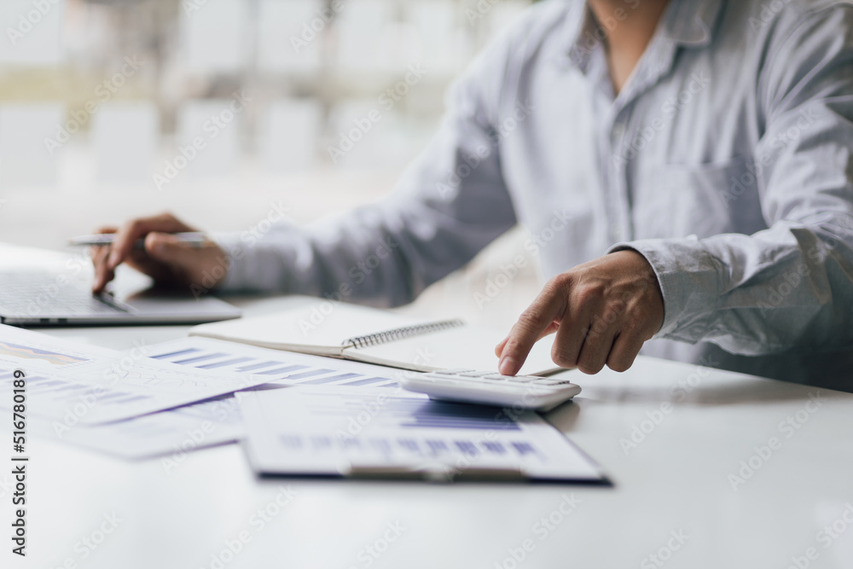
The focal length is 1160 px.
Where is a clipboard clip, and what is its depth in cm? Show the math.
Location: (432, 473)
Edges: (345, 471), (527, 478)
Size in the image = √((527 − 345)² + (478 − 471)²) = 182 px
Actual size ≈ 10.3 cm
Distance from the camera = focal length × actual size ÷ size in the image = 1160 × 10.3 ÷ 182 = 65.6 cm
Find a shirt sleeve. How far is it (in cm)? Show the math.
Location: (399, 221)
Edges: (230, 290), (496, 147)
Size in the image = √((496 − 230)² + (290 − 147)²) = 302 px
Actual size ≈ 35.6 cm
Distance from the camera = focal length × actual size ÷ size in the image = 1160 × 35.6 ÷ 302 = 136.7 cm
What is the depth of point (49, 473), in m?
0.650
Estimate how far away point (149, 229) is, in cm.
114.3
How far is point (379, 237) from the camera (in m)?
1.318
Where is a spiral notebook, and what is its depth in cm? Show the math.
Location: (374, 336)
Edges: (192, 328), (550, 357)
Size in the image = √((550 − 192)² + (357 − 328)²) = 359 px
Actual size ≈ 28.6 cm
Distance from the camera = focal length × actual size ÷ size in the image = 1160 × 28.6 ÷ 359 = 92.4 cm
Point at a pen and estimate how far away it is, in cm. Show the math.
Location: (140, 242)
Edges: (68, 240), (206, 239)
Size in the image = √((206 − 68)² + (240 − 239)²) = 138 px
Actual size ≈ 13.4 cm
Distance from the camera = focal length × actual size ÷ size in the image = 1160 × 13.4 ÷ 138 = 112.6 cm
